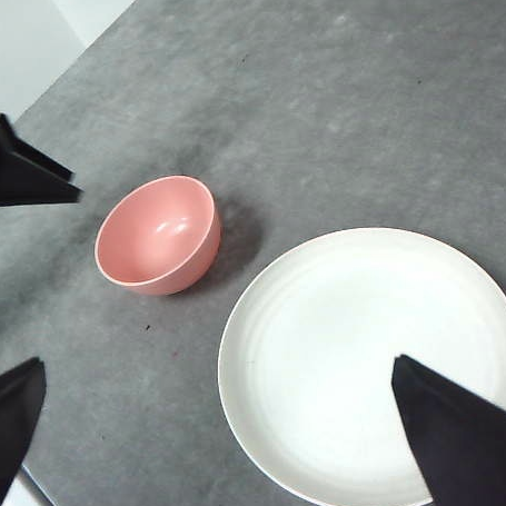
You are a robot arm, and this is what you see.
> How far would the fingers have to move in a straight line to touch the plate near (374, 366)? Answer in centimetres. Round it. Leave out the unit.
26
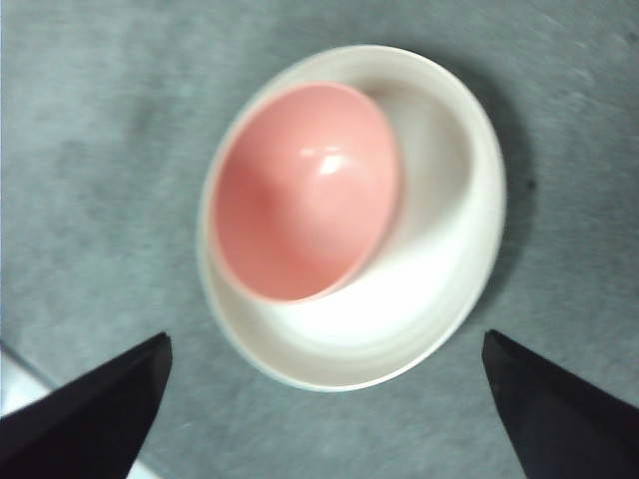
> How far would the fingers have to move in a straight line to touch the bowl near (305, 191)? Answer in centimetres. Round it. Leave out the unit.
18
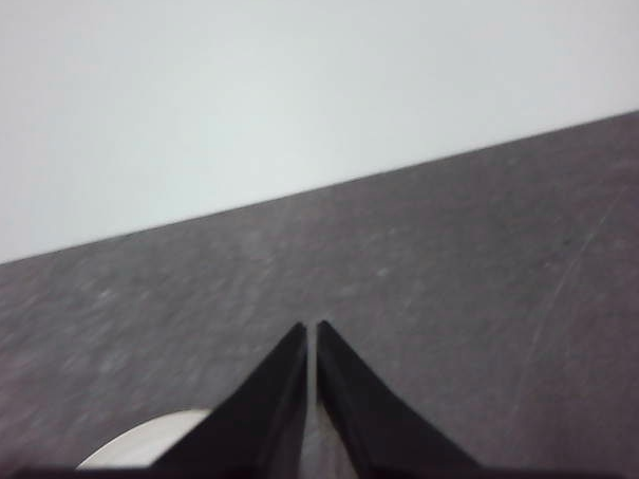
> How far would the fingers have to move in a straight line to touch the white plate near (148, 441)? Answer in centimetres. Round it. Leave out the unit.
34
